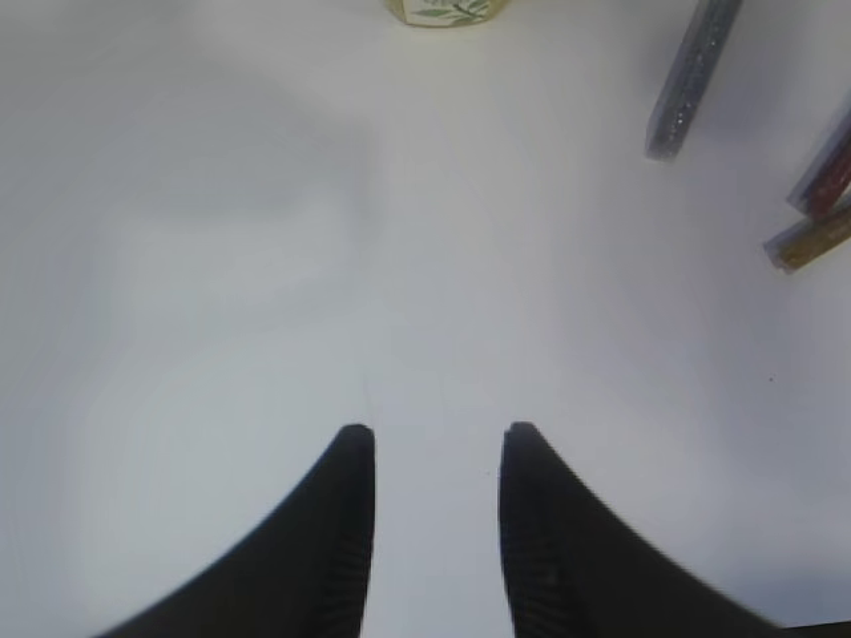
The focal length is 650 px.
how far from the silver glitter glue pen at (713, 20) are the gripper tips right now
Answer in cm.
29.5
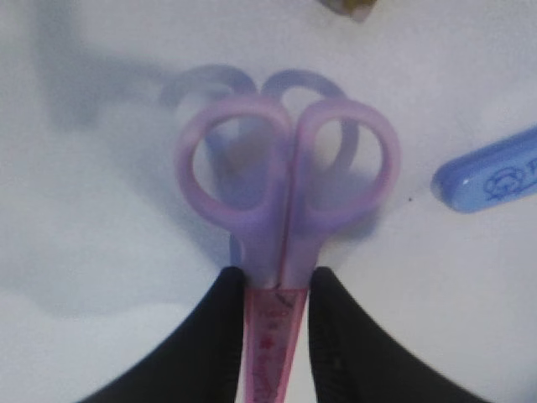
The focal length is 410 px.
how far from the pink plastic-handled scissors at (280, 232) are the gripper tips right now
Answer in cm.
2.2
